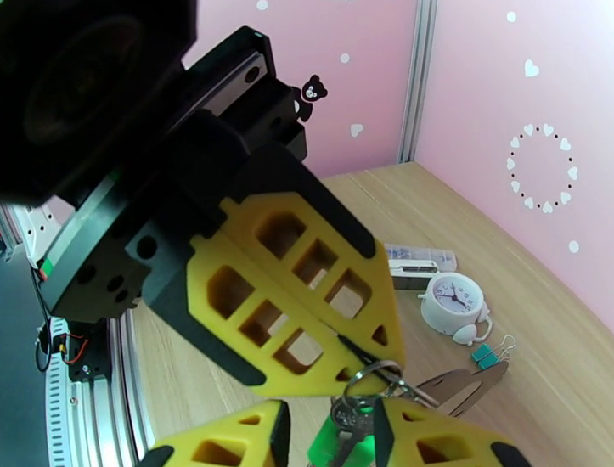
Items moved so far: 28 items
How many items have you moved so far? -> 28 items
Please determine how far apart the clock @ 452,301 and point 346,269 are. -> about 43.6 cm
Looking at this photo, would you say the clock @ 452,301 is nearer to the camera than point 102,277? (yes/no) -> no
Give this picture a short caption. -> Yellow robot gripper above a wooden tabletop
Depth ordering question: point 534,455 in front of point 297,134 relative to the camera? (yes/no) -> no
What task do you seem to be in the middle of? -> Handling a metal key ring
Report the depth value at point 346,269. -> about 8.7 cm
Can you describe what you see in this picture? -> Yellow gripper fingers hold a metal ring with a green item near it, above a wooden surface with a small white clock, a teal binder clip and other small items, beside pink walls decorated with white hearts and dots.
